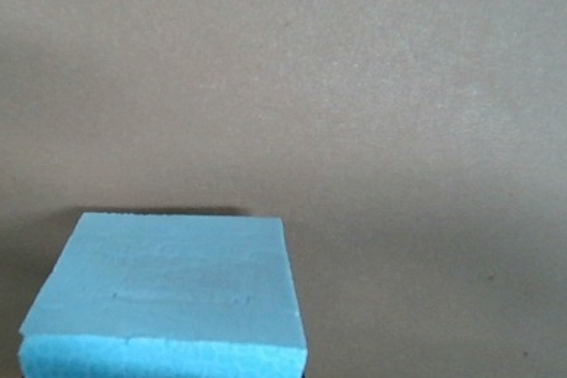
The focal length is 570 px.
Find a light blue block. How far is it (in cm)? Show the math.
Position in the image: (163, 346)
Edges: (21, 362), (305, 362)
Size in pixels = 305 - 21 = 284 px
True size ≈ 5.7 cm
Depth = focal length * true size / size in pixels = 570 * 5.7 / 284 = 11.4 cm
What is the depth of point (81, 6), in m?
0.167
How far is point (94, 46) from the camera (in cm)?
16.9
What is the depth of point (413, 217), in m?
0.191
